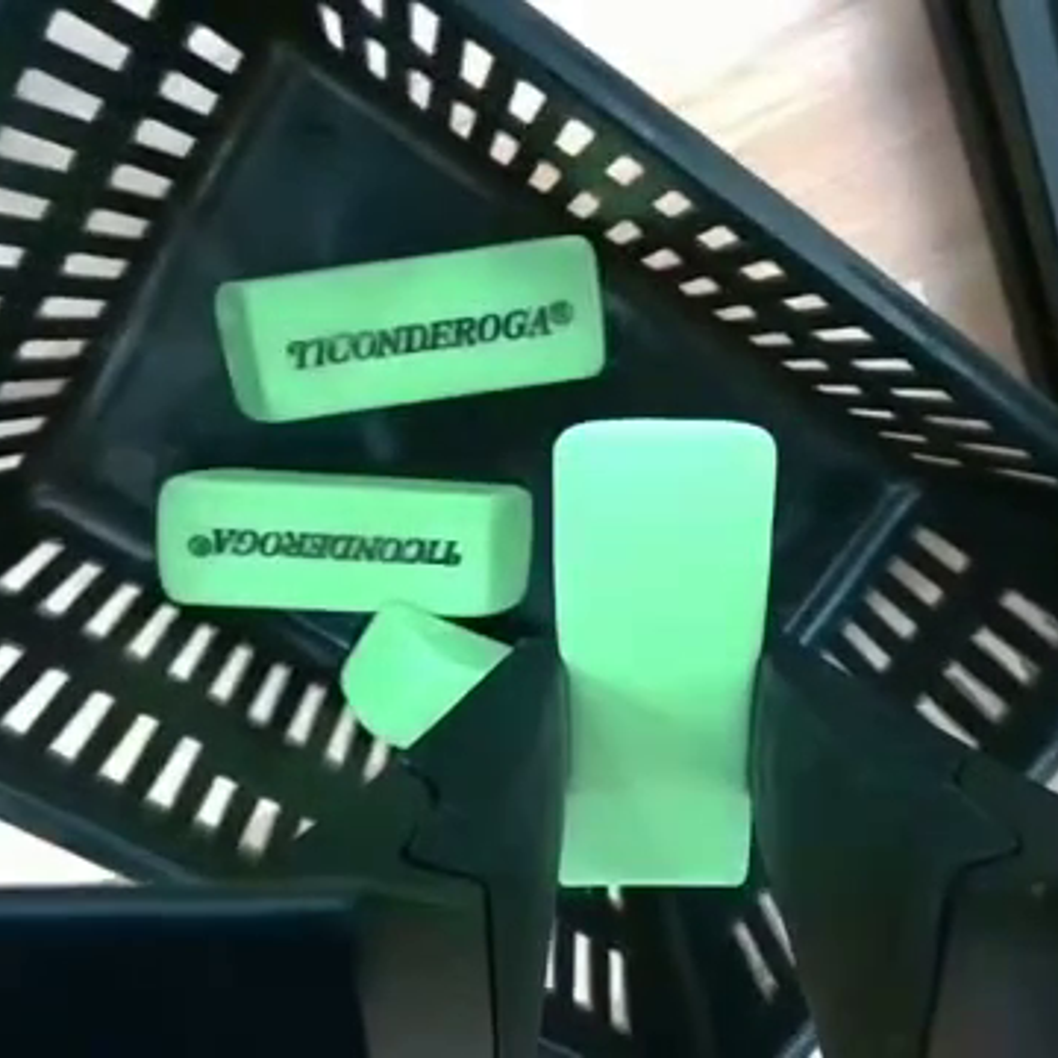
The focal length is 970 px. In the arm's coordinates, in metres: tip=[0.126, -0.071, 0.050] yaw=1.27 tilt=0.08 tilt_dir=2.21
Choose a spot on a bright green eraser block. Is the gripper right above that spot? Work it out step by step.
Bright green eraser block: at (659, 483)
Going straight down, the gripper lands at: (672, 686)
Error right in the image: about -0.003 m
Error up in the image: about 0.026 m
Image right, in the arm's axes = (cos(yaw), sin(yaw)) = (cos(1.27), sin(1.27)) = (0.296, 0.955)
Image up, in the arm's axes = (-sin(yaw), cos(yaw)) = (-0.955, 0.296)
Move = error right * image right + error up * image up = -0.003 * (0.296, 0.955) + 0.026 * (-0.955, 0.296) = (-0.026, 0.005) m
New position = tip + move = (0.126, -0.071) + (-0.026, 0.005) = (0.100, -0.066) m
Length of the move = sqrt((-0.026)^2 + 0.005^2) = 0.026 m
Lined up (within 0.02 m)? 0.026 >= 0.02, so no
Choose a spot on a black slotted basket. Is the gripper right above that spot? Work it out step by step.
Black slotted basket: at (151, 148)
Going straight down, the gripper lands at: (672, 686)
Error right in the image: about -0.067 m
Error up in the image: about 0.061 m
Image right, in the arm's axes = (cos(yaw), sin(yaw)) = (cos(1.27), sin(1.27)) = (0.296, 0.955)
Image up, in the arm's axes = (-sin(yaw), cos(yaw)) = (-0.955, 0.296)
Move = error right * image right + error up * image up = -0.067 * (0.296, 0.955) + 0.061 * (-0.955, 0.296) = (-0.078, -0.046) m
New position = tip + move = (0.126, -0.071) + (-0.078, -0.046) = (0.048, -0.117) m
Length of the move = sqrt((-0.078)^2 + (-0.046)^2) = 0.091 m
Lined up (within 0.02 m)? 0.091 >= 0.02, so no
